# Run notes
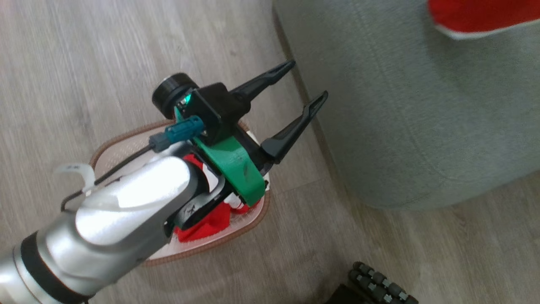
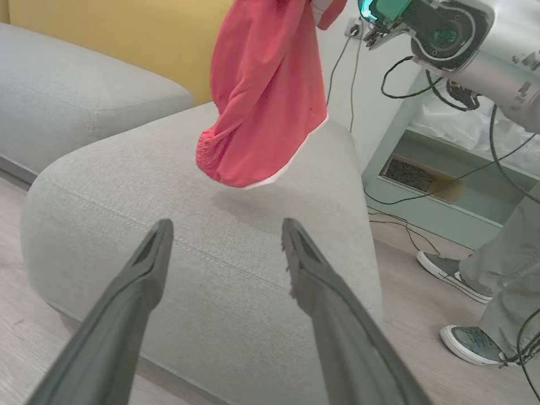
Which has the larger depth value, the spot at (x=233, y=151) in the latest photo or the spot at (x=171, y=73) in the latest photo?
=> spot at (x=171, y=73) in the latest photo
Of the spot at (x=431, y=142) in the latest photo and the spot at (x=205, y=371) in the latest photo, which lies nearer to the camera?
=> spot at (x=205, y=371) in the latest photo
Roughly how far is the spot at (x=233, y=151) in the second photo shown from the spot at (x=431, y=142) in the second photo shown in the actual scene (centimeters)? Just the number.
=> 134.8
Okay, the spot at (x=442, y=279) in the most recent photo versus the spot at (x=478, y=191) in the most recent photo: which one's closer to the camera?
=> spot at (x=442, y=279) in the most recent photo
